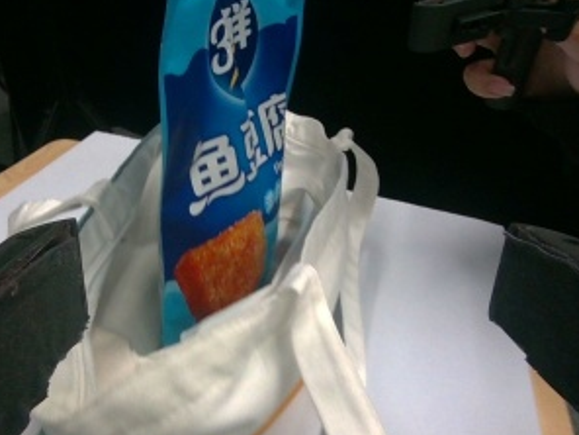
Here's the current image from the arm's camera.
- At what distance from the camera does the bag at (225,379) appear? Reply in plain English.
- It's about 0.182 meters away.
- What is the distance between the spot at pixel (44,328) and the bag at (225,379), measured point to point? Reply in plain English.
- Roughly 0.124 meters.
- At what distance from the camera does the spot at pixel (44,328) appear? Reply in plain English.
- 0.070 meters.
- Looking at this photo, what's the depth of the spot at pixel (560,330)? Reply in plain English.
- Roughly 0.080 meters.
